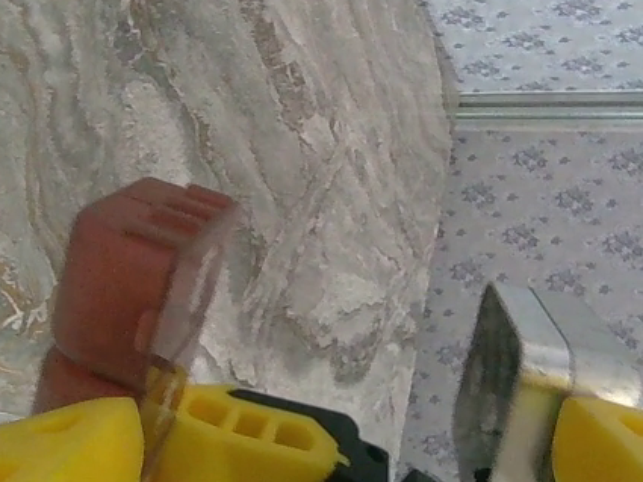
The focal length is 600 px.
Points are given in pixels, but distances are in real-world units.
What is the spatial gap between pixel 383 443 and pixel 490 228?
327 mm

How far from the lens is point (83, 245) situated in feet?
0.324

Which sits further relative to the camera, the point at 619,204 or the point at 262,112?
the point at 619,204

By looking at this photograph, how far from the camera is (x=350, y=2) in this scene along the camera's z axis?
0.502m

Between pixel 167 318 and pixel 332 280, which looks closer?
pixel 167 318

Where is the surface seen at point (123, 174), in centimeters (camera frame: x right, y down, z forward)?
(-10.0, -3.4, 30.2)

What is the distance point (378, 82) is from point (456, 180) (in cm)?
32.7

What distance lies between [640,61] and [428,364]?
1.531ft

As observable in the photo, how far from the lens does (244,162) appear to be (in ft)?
1.285

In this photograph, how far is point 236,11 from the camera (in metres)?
0.367

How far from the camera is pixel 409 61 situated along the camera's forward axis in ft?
2.104

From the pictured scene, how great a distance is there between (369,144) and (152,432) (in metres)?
0.465

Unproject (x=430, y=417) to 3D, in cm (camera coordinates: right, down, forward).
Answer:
(14.1, 22.8, 77.5)

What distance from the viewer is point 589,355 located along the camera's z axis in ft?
0.350

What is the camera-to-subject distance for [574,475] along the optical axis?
8.8cm

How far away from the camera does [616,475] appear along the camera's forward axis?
7.6 cm

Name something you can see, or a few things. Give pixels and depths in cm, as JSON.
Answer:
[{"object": "box", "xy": [130, 280], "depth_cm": 9.7}]

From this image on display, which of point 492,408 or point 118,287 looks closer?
point 118,287
